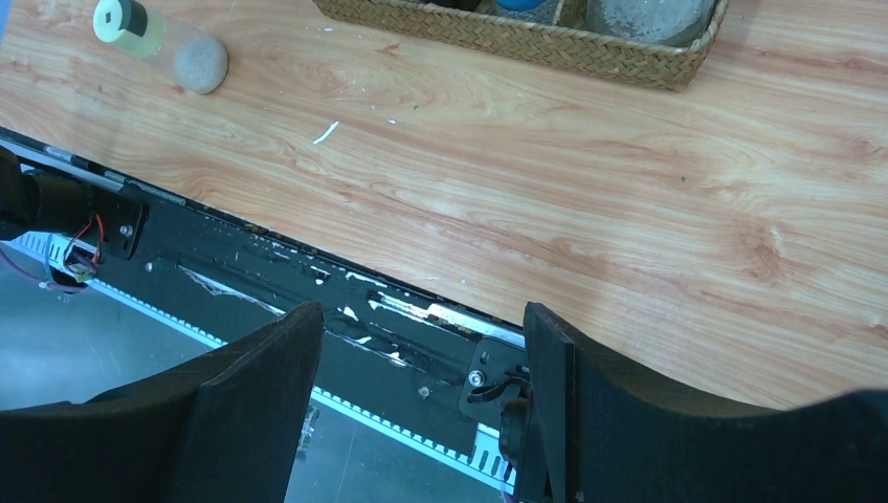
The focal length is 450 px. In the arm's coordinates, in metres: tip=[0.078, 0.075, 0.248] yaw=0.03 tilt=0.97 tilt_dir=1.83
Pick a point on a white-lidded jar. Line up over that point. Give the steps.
White-lidded jar: at (168, 44)
Spot straight below the gripper: (522, 291)
Offset right in the picture ≈ -0.326 m
Offset up in the picture ≈ 0.233 m
Picture right, in the arm's axes = (cos(yaw), sin(yaw)) = (cos(0.03), sin(0.03)) = (1.000, 0.030)
Picture up, in the arm's axes = (-sin(yaw), cos(yaw)) = (-0.030, 1.000)
Move = offset right × picture right + offset up × picture up = -0.326 × (1.000, 0.030) + 0.233 × (-0.030, 1.000) = (-0.333, 0.223) m
Target = tip + move = (0.078, 0.075) + (-0.333, 0.223) = (-0.255, 0.298) m
Distance to move = √((-0.333)² + 0.223²) = 0.401 m
Lined up already (within 0.02 m)? 0.401 ≥ 0.02, so no
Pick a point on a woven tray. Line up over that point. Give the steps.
Woven tray: at (639, 63)
Spot straight below the gripper: (522, 291)
Offset right in the picture ≈ 0.089 m
Offset up in the picture ≈ 0.161 m
Picture right, in the arm's axes = (cos(yaw), sin(yaw)) = (cos(0.03), sin(0.03)) = (1.000, 0.030)
Picture up, in the arm's axes = (-sin(yaw), cos(yaw)) = (-0.030, 1.000)
Move = offset right × picture right + offset up × picture up = 0.089 × (1.000, 0.030) + 0.161 × (-0.030, 1.000) = (0.084, 0.164) m
Target = tip + move = (0.078, 0.075) + (0.084, 0.164) = (0.162, 0.239) m
Distance to move = √(0.084² + 0.164²) = 0.184 m
Lined up already (within 0.02 m)? 0.184 ≥ 0.02, so no
